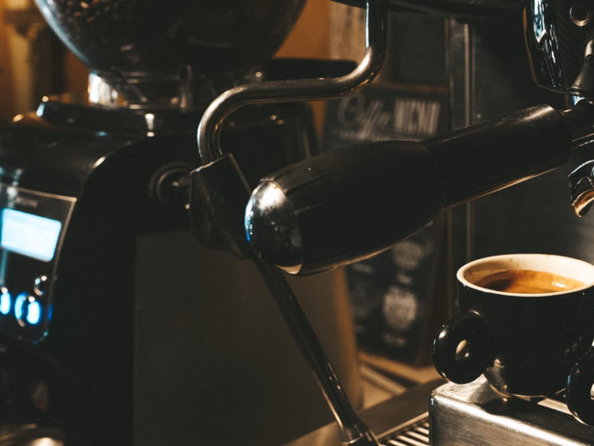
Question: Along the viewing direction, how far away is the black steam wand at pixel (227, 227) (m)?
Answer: 0.555 m

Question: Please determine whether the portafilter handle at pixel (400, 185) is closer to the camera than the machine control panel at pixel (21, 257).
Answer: yes

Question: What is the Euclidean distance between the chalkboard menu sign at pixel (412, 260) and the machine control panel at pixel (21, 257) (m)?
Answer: 0.373 m

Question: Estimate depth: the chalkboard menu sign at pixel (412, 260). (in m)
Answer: 1.053 m

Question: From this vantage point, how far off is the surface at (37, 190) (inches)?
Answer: 29.1 in

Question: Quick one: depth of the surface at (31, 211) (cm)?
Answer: 73.8 cm

